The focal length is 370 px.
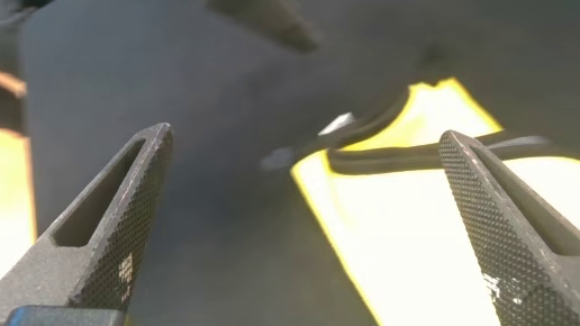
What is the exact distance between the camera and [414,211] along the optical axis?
25.4cm

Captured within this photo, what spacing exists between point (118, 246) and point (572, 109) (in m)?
0.310

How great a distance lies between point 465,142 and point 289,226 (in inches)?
7.01

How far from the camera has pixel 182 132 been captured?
32.9cm

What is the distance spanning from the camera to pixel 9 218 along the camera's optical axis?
1.206m

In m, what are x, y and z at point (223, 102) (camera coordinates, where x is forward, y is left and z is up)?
(0.333, 0.062, 0.055)

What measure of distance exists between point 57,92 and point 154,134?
0.340 m

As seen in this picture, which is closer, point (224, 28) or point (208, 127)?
point (208, 127)

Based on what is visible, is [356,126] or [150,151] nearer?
[150,151]

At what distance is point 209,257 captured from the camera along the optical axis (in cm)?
27.6

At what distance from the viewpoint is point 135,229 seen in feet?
0.320

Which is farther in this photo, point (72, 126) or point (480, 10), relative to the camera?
point (72, 126)

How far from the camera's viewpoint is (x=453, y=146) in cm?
11.7

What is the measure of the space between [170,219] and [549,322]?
268mm

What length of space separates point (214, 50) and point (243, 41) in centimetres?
3.1

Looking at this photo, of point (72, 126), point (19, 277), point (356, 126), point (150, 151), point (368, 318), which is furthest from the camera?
point (72, 126)

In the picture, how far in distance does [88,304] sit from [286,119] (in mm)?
252

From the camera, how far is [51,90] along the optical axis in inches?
15.12

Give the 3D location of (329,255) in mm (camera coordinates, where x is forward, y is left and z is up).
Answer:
(261, -28, -65)

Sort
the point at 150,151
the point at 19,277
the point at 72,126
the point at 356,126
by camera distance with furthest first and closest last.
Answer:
the point at 72,126 → the point at 356,126 → the point at 150,151 → the point at 19,277

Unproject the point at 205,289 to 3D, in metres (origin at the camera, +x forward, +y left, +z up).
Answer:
(0.267, 0.063, -0.093)

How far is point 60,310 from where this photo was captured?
0.066 m

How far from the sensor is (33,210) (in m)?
0.326
